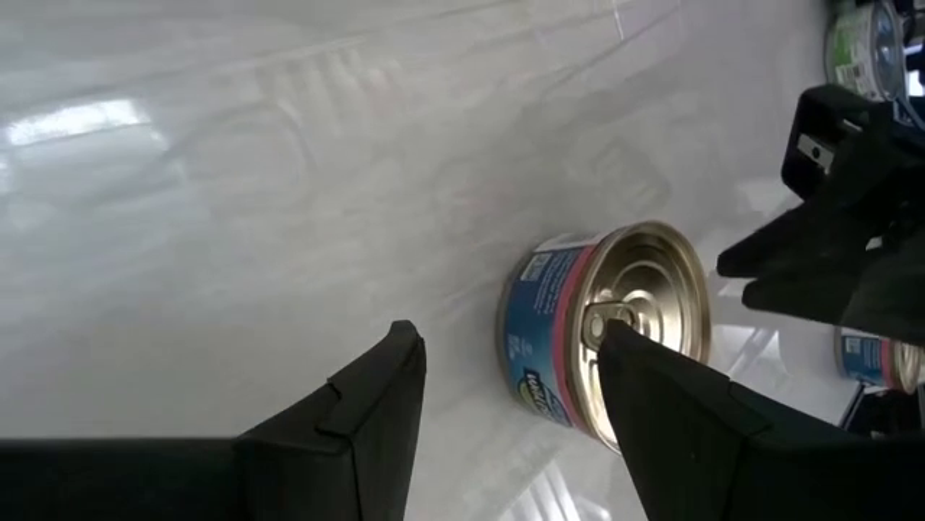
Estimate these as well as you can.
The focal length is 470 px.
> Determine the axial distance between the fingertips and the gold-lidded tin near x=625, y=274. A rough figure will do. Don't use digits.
six centimetres
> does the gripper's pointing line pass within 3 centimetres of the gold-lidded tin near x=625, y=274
no
